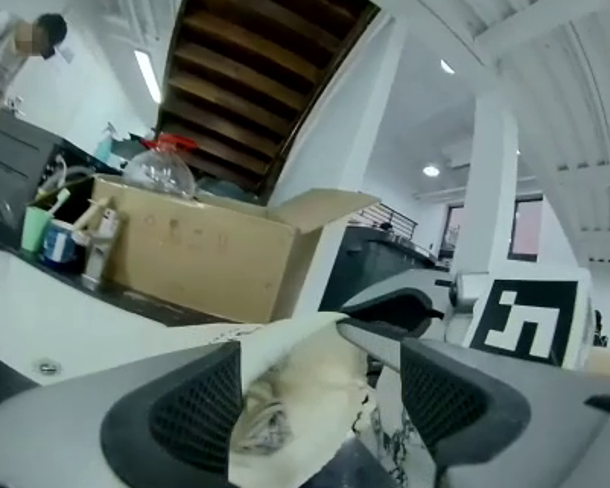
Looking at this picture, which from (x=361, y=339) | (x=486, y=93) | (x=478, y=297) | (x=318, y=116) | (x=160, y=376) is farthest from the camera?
(x=318, y=116)

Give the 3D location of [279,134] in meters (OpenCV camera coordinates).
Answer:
(-0.252, -1.013, 2.000)

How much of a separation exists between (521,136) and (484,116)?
732 millimetres

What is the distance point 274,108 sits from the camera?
1.879 metres

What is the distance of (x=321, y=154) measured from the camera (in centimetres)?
134.3

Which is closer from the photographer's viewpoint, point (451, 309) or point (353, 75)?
point (451, 309)

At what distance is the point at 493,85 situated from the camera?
113.1cm

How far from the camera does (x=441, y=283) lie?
174 millimetres

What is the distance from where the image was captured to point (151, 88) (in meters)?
2.514

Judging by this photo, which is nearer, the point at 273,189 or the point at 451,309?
the point at 451,309

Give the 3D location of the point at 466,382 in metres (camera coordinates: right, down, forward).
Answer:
(0.040, 0.036, 0.046)

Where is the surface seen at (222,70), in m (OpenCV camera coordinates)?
(-0.691, -1.382, 1.537)

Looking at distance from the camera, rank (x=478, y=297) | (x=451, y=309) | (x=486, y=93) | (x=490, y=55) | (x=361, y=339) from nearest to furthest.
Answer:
(x=478, y=297)
(x=451, y=309)
(x=361, y=339)
(x=490, y=55)
(x=486, y=93)

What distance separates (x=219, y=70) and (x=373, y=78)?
127.9 centimetres

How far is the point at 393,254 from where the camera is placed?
3.544ft

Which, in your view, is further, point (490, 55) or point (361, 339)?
point (490, 55)

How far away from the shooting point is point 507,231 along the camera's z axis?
1051 mm

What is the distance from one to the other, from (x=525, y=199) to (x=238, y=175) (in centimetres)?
635.0

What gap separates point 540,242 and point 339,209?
5.831 m

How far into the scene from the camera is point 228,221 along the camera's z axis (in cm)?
54.5

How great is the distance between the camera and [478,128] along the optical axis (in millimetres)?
1265

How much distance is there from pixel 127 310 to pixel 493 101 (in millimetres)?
2215

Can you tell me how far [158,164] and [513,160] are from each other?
188.5 cm
